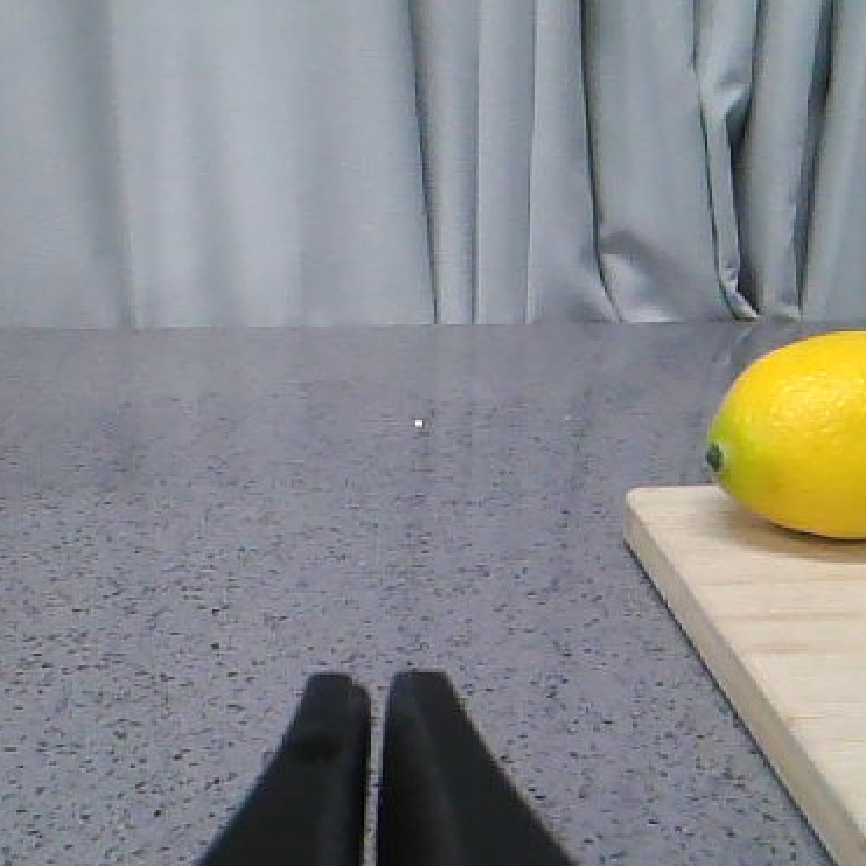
Input: Does the lemon lie on the left-hand or right-hand side of the gripper?
Output: Right
Input: Camera-to-lemon range?
Output: ~0.34 m
